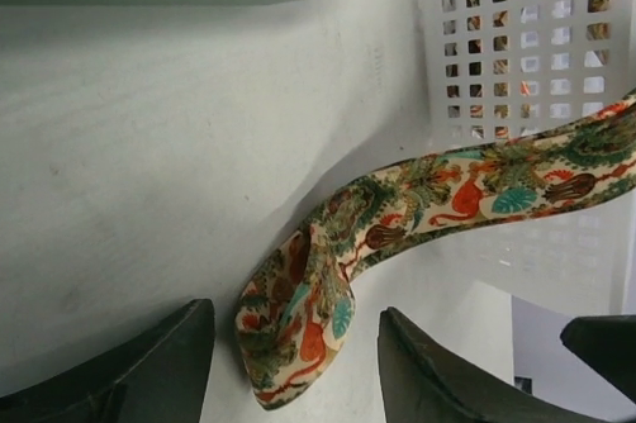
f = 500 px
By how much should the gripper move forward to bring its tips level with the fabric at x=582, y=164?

6.6 cm

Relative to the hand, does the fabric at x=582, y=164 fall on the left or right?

Right

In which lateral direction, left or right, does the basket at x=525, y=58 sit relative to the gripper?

Right

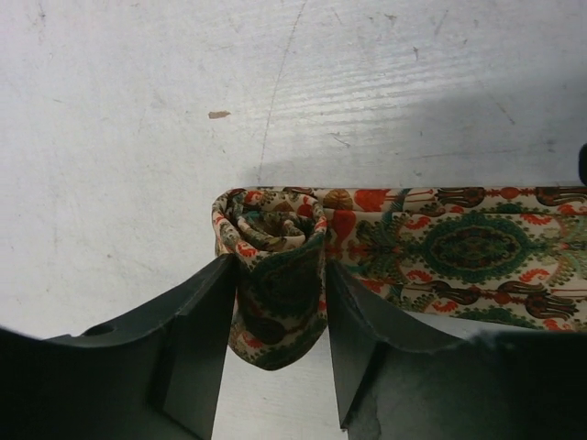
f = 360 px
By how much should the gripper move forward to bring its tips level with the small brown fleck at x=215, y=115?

7.7 cm

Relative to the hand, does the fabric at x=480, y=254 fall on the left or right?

Right

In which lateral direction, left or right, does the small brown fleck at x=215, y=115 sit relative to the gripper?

Left

